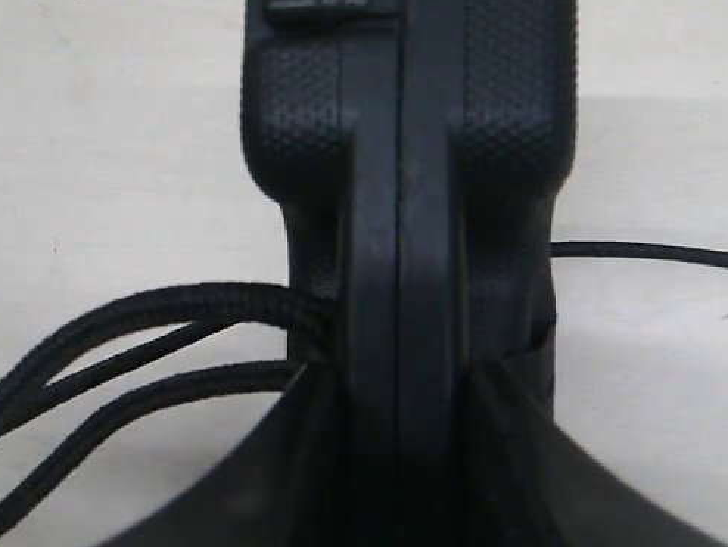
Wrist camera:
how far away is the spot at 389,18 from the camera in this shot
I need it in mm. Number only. 113
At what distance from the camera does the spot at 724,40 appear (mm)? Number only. 316
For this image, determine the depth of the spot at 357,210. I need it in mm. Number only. 110
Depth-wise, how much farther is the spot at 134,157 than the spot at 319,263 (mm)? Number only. 236
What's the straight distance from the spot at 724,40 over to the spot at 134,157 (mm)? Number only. 283
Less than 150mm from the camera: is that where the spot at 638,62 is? Nope.
